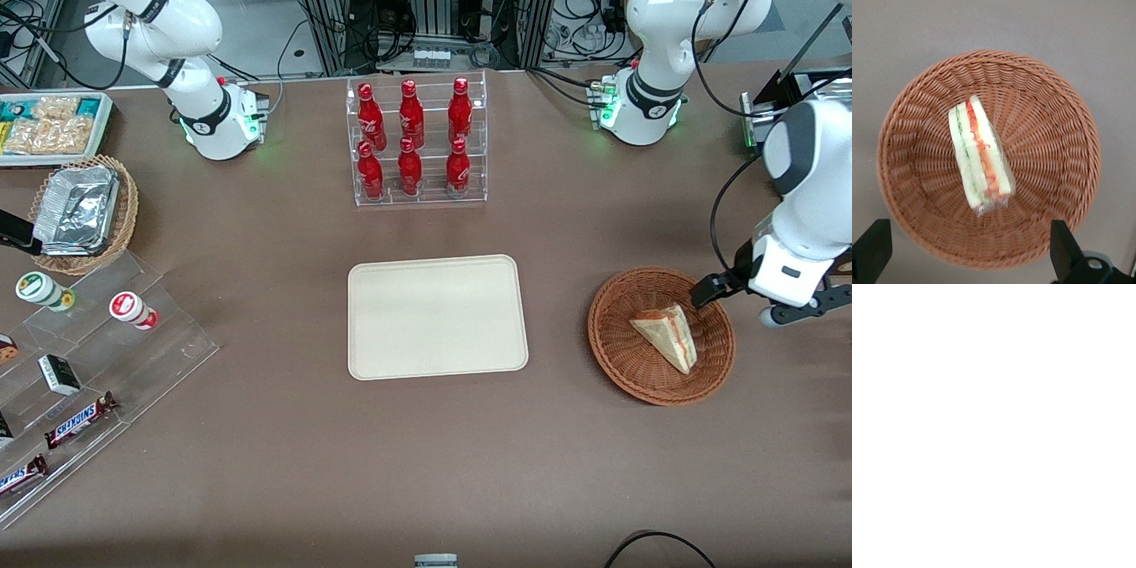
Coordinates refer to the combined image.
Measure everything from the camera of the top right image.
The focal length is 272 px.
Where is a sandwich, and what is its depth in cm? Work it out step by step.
Position in the image: (979, 155)
Edges: (956, 163), (999, 146)
Span in the image = √((999 - 956)² + (163 - 146)²) = 46 px
Actual span ≈ 5.2 cm
Distance = focal length · actual span / span in the image = 272 · 5.2 / 46 = 30.7 cm
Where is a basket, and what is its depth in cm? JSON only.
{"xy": [1074, 175], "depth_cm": 37.8}
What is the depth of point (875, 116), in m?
0.40
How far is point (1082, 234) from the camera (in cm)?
42.3
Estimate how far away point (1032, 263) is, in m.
0.43
